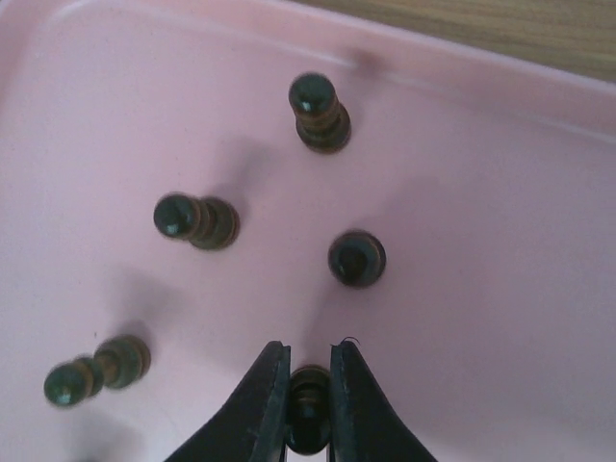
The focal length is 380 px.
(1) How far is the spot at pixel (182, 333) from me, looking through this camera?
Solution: 113 mm.
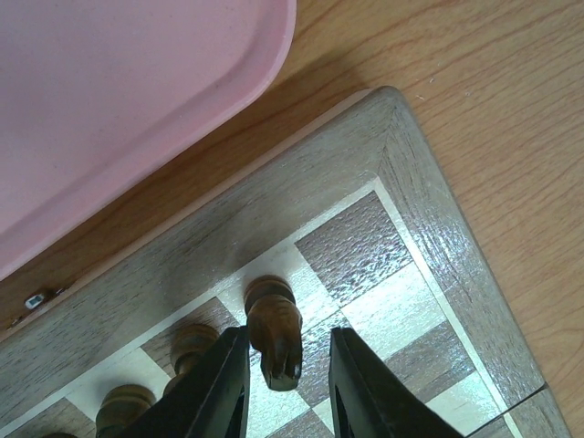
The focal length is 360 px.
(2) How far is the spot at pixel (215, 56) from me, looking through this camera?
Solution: 116 mm.
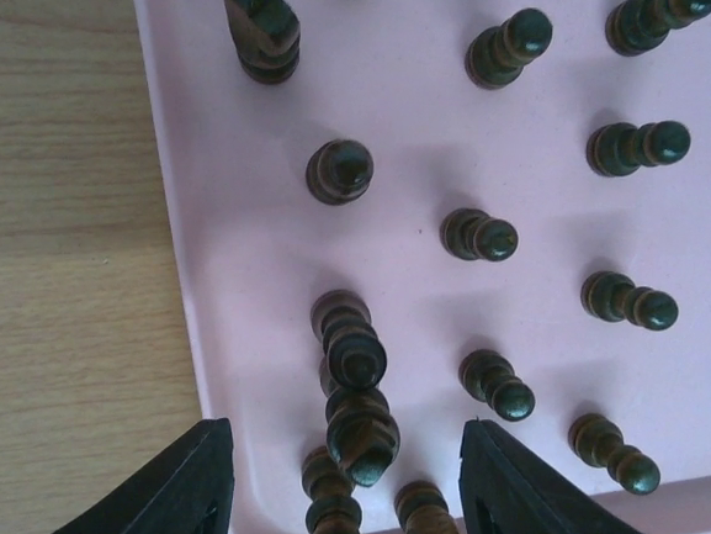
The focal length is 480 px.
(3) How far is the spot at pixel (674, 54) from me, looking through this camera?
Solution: 147 mm.
